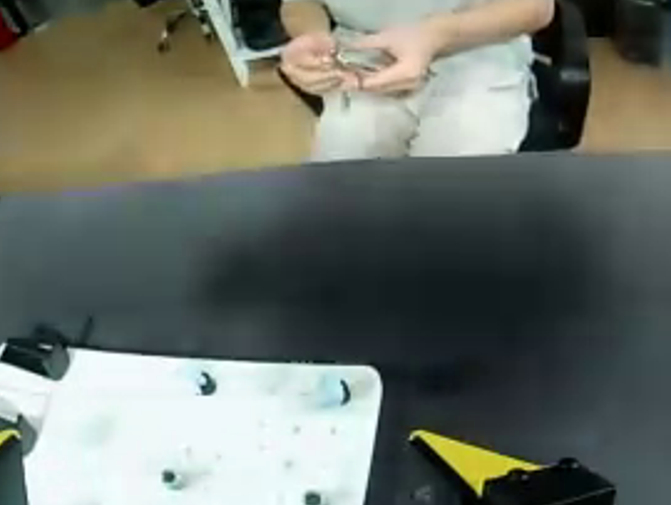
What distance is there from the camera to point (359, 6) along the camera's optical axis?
0.814 metres

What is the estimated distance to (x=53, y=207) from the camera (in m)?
0.487

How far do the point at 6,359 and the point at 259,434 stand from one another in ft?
0.653

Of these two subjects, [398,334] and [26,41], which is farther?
[26,41]

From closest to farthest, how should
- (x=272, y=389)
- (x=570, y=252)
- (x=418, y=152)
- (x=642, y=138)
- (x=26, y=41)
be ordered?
1. (x=272, y=389)
2. (x=570, y=252)
3. (x=418, y=152)
4. (x=642, y=138)
5. (x=26, y=41)

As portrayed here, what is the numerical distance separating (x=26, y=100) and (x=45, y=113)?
42.4 centimetres

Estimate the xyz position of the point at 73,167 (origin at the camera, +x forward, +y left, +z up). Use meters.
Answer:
(2.018, 1.099, 0.368)

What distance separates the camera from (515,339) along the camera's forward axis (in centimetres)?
28.1

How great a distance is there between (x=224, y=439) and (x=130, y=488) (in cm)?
6.4

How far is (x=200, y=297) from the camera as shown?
1.171 feet

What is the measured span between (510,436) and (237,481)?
5.63 inches

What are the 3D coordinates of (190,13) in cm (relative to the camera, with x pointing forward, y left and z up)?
(289.3, 83.4, 146.8)

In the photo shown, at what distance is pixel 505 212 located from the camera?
0.343 meters

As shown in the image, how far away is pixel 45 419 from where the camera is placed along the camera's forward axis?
303 mm

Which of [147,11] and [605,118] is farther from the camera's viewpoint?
[147,11]

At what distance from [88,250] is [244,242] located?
15.3 centimetres

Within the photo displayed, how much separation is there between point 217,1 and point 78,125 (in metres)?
0.986

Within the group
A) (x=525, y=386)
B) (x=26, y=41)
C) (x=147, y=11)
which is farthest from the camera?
(x=26, y=41)

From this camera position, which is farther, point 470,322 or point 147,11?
point 147,11

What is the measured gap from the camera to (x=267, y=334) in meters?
0.323

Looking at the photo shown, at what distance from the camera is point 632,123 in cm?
147.0

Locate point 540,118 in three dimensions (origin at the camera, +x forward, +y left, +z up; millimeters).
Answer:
(873, -374, 235)

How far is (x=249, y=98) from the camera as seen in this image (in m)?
2.014
